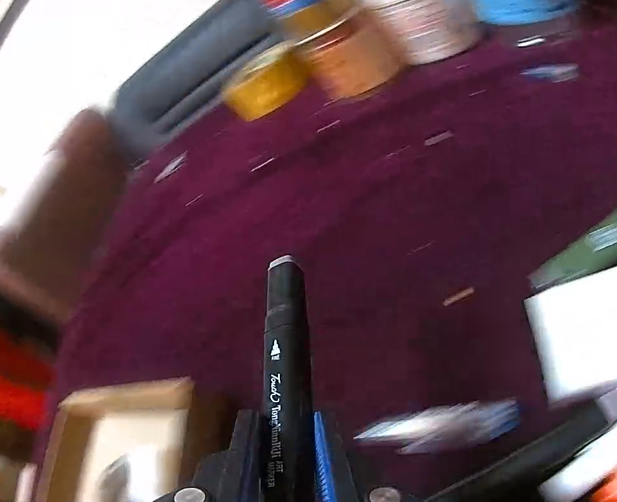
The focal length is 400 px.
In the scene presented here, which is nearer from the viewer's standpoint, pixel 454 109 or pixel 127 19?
pixel 454 109

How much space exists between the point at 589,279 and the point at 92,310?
520mm

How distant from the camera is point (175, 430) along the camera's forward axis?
19.8 cm

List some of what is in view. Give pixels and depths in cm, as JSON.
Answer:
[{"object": "purple-covered bench", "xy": [433, 205], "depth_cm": 23.2}, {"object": "yellow tape roll", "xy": [266, 83], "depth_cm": 45.4}, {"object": "black marker", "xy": [285, 412], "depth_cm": 11.2}, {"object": "green case", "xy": [601, 238], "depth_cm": 14.7}]

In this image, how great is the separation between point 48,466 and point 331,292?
0.309m

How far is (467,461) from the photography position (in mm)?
138

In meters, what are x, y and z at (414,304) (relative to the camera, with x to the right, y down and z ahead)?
(0.056, 0.027, 0.201)

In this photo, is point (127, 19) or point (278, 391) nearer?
point (278, 391)

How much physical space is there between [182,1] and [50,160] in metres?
0.838

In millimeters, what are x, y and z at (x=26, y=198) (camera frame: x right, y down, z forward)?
(-1044, -246, 1214)

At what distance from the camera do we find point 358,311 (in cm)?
22.0

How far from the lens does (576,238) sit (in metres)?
0.165

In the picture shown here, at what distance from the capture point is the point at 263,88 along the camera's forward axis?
0.457 meters

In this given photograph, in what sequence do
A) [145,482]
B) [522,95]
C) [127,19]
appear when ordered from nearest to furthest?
1. [145,482]
2. [522,95]
3. [127,19]

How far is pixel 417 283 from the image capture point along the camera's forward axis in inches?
8.17

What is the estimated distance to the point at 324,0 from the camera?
0.972ft

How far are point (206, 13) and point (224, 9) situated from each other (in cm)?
9.8

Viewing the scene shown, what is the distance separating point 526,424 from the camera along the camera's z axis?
133mm
